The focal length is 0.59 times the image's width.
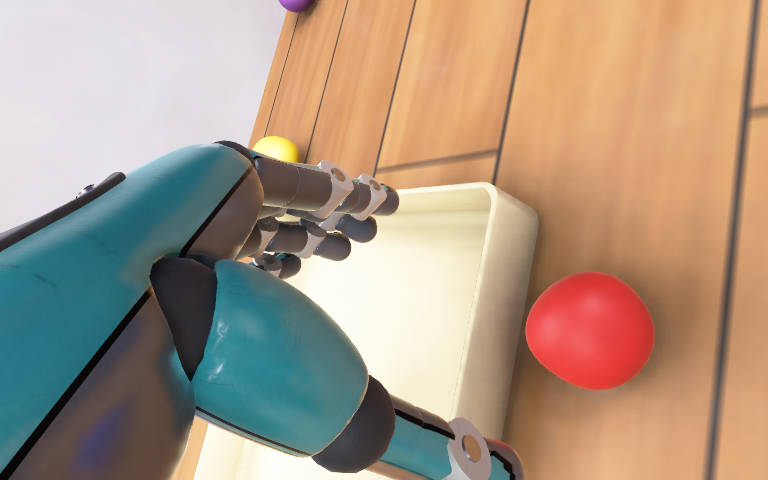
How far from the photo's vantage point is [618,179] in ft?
0.604

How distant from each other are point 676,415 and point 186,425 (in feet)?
0.505

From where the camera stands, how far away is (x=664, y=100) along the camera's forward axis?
0.179 meters

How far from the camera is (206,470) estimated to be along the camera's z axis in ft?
1.006

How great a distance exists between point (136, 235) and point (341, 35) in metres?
0.392

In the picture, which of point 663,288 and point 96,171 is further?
point 96,171

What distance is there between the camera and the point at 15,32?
1356 mm

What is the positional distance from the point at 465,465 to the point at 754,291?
122mm

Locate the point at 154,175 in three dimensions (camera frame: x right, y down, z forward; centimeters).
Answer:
(-3.4, -0.9, 6.8)

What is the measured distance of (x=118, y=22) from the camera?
152.5 cm

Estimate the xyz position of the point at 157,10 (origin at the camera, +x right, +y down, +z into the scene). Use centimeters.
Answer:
(-78.3, -79.4, 160.1)

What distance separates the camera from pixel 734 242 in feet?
0.491

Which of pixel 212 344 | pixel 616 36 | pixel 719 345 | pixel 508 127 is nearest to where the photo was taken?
pixel 212 344

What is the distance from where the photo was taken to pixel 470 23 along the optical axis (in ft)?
0.915

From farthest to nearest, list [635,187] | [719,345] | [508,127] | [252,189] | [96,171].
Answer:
[96,171]
[508,127]
[635,187]
[719,345]
[252,189]

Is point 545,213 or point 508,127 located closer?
point 545,213

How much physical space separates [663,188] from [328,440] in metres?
0.161

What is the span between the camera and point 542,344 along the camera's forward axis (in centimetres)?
15.0

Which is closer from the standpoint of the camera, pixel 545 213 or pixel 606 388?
pixel 606 388

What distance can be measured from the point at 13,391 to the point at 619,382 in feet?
0.506

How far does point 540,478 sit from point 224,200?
16.4 centimetres

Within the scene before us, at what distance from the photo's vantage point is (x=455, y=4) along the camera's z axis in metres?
0.295

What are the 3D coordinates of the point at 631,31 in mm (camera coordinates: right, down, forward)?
(106, -89, 198)
